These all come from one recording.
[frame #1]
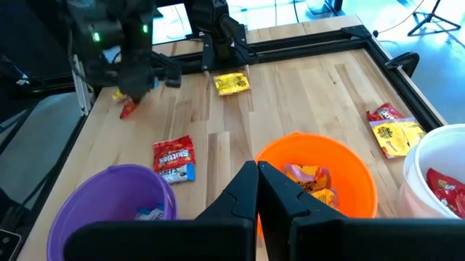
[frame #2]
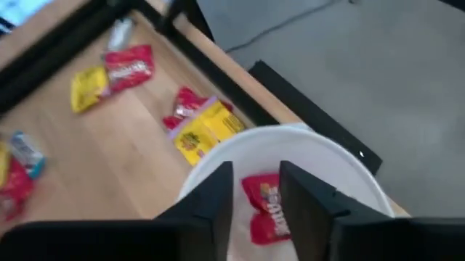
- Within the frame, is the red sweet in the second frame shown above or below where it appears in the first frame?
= above
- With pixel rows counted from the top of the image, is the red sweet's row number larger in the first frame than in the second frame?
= yes
